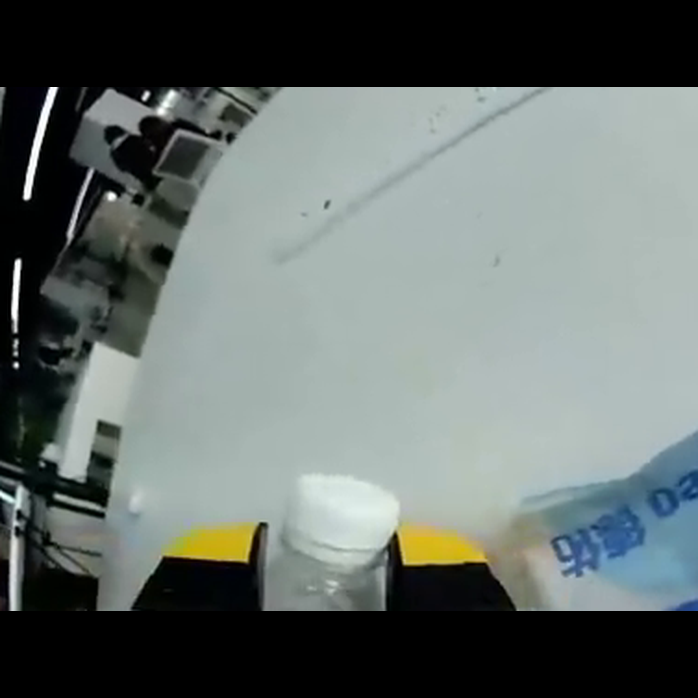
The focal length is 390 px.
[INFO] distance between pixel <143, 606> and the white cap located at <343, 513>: 0.059m
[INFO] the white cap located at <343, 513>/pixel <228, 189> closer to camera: the white cap located at <343, 513>
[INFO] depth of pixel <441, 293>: 0.187m
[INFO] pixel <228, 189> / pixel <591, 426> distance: 0.667m
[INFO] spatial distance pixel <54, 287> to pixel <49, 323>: 0.450m
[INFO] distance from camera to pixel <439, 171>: 0.222m
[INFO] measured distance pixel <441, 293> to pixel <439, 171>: 0.091m
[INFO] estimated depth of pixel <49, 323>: 3.822m
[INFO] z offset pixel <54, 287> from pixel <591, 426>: 3.727m
